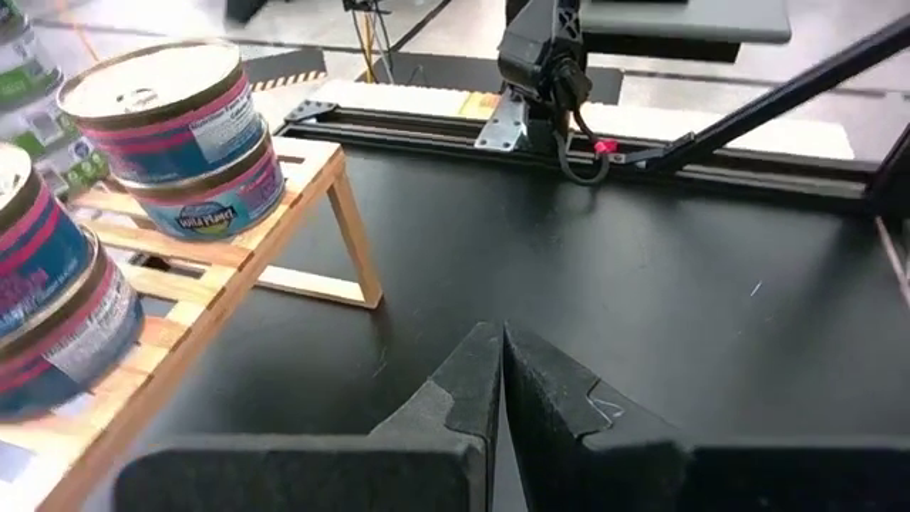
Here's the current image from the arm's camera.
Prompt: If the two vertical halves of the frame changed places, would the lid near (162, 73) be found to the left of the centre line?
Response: no

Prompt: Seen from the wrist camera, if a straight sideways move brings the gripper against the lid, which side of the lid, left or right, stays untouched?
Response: left

